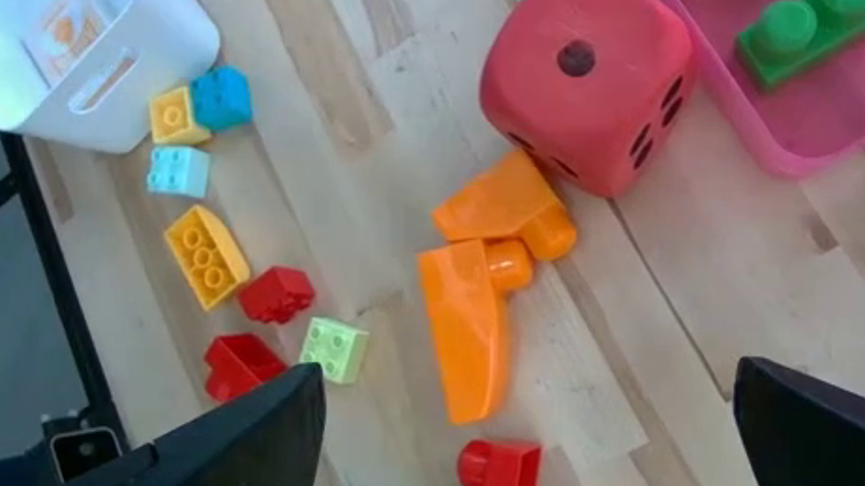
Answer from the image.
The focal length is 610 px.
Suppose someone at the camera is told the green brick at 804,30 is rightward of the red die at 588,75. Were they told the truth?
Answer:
yes
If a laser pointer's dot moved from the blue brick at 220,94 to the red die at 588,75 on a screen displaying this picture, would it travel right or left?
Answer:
right
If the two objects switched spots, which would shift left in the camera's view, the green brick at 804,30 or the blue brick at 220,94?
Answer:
the green brick
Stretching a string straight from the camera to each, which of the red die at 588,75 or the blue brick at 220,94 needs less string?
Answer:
the red die
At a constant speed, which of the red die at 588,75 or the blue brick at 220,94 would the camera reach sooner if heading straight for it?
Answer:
the red die
